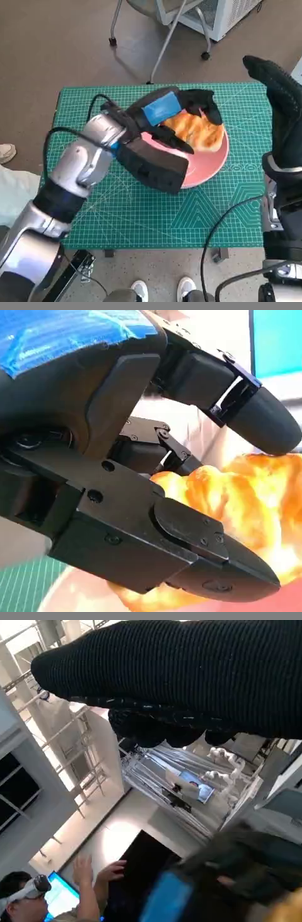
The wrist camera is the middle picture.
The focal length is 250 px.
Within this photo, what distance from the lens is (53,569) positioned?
0.35m

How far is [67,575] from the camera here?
195 millimetres

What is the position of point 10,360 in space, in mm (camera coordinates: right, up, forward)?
(-29, 20, 50)

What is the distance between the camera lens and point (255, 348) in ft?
3.05

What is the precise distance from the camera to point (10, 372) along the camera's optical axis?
0.165 ft

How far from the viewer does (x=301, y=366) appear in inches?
35.50

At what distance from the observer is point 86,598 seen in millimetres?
196

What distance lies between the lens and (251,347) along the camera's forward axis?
0.94 meters

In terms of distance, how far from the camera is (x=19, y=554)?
0.39 m

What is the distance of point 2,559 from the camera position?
14.86 inches
